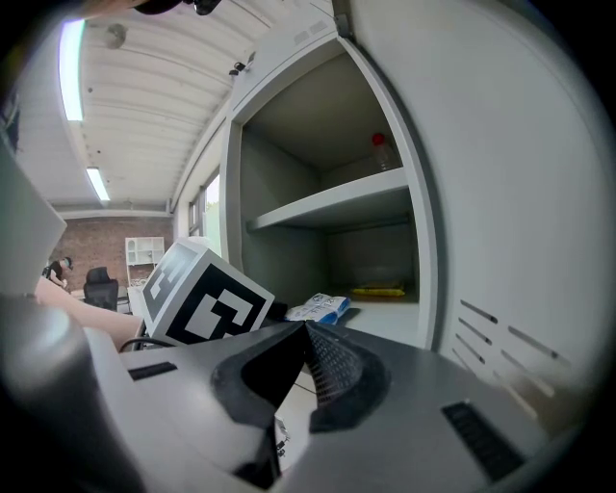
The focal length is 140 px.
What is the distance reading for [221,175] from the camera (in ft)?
0.732

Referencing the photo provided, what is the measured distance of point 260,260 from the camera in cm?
28.8

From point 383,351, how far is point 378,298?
1.036 ft

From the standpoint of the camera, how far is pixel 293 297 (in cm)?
36.3

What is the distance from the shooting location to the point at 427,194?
0.070 m

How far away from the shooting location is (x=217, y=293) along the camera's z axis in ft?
0.273

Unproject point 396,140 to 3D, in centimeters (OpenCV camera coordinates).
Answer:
(6.2, -7.6, 7.9)

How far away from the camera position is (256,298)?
4.09 inches

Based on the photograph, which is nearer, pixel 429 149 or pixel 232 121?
pixel 429 149

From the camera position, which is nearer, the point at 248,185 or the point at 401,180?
the point at 401,180

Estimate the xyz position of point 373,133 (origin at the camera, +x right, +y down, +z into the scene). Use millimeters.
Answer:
(180, -316, 315)

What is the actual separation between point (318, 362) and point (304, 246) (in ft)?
1.159

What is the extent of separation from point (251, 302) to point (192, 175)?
290.8 cm

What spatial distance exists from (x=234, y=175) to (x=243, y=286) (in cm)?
21.8

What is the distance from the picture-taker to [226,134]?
0.728 feet

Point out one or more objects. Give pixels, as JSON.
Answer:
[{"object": "open door", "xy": [500, 194]}]

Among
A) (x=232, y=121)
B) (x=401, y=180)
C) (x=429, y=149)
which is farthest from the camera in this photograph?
(x=232, y=121)

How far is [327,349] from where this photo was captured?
0.074 m
